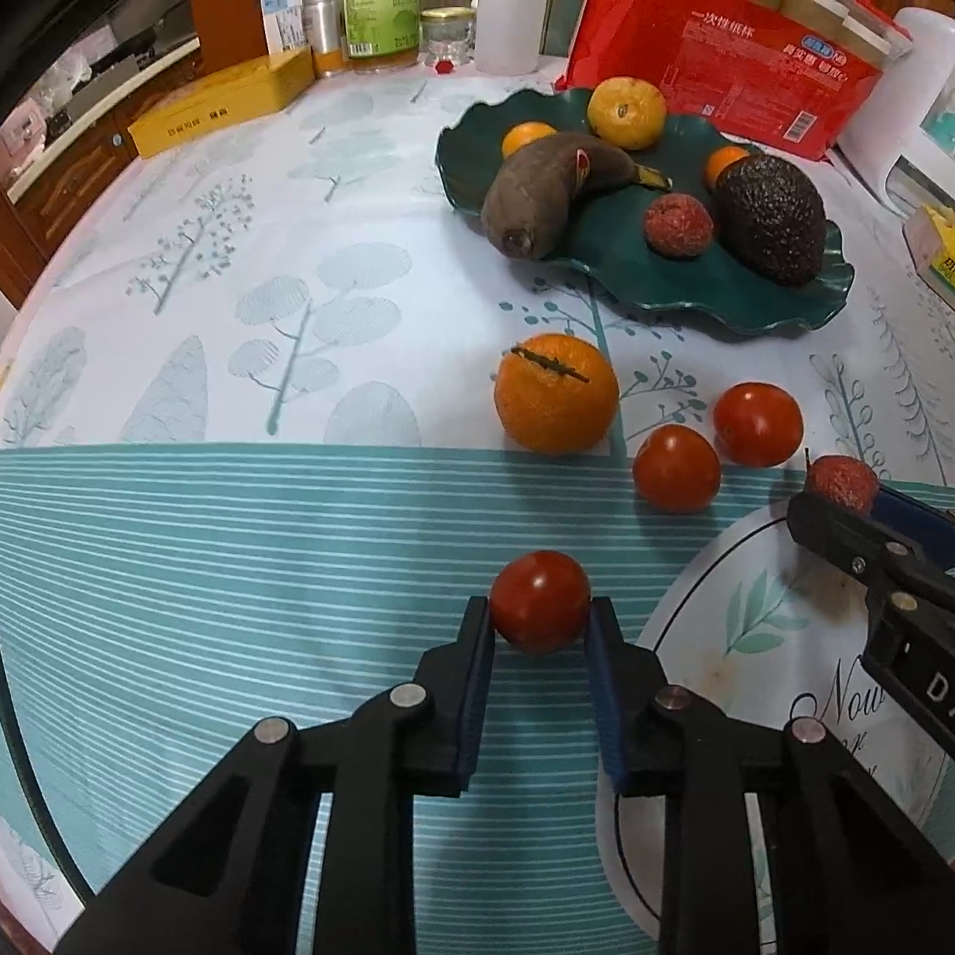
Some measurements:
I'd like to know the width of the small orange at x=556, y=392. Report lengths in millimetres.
About 38 mm.
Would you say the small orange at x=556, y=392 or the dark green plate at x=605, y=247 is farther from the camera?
The dark green plate, it's more distant.
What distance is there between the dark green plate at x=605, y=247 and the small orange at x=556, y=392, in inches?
The distance is about 4.3 in.
